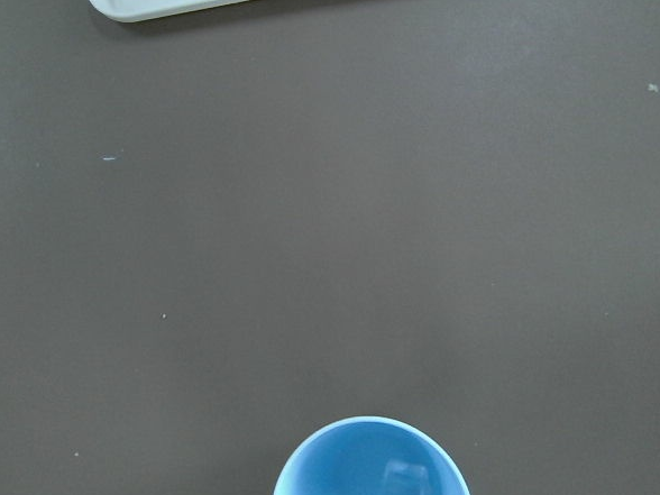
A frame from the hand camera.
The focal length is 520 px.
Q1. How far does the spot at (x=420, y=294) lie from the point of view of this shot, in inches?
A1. 11.6

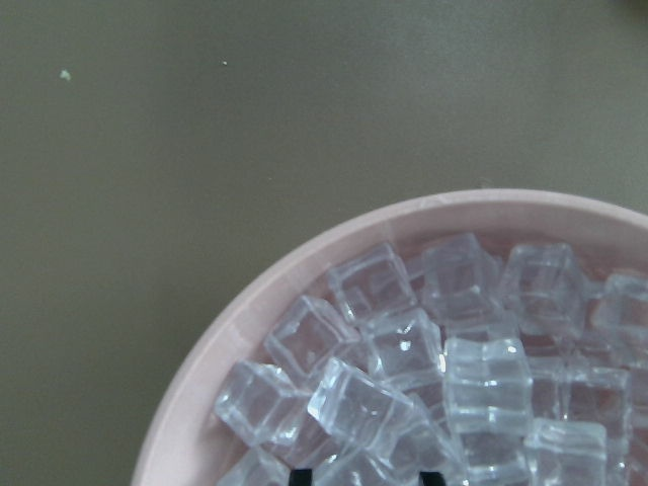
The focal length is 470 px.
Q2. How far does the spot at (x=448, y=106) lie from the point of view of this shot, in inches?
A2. 9.0

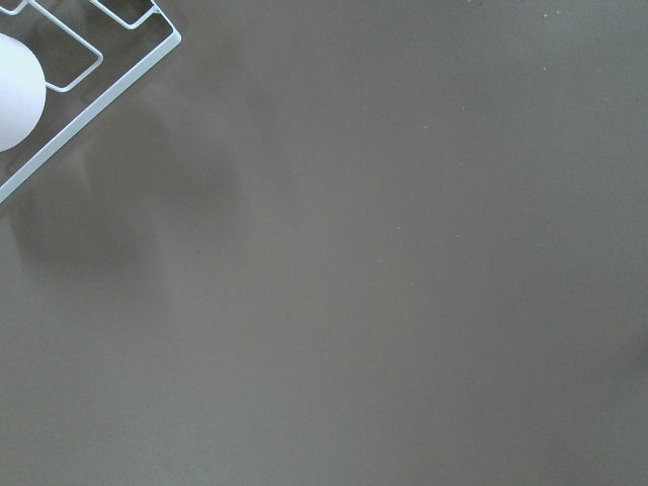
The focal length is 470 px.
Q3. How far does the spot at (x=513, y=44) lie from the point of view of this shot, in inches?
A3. 14.2

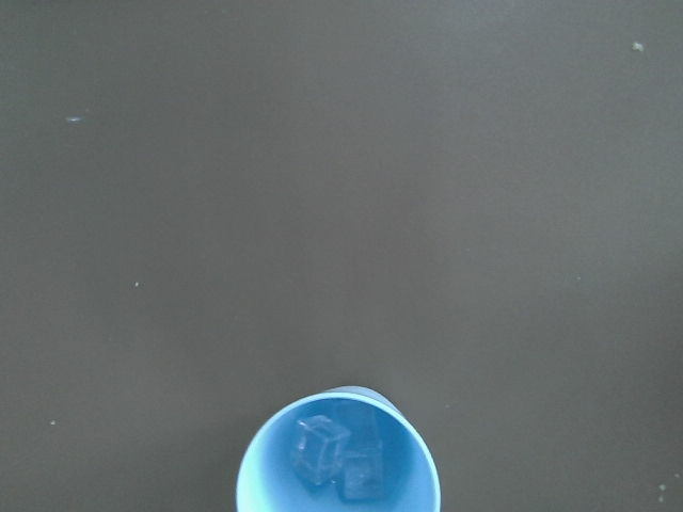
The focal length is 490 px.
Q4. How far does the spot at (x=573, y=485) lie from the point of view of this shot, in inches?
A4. 10.0

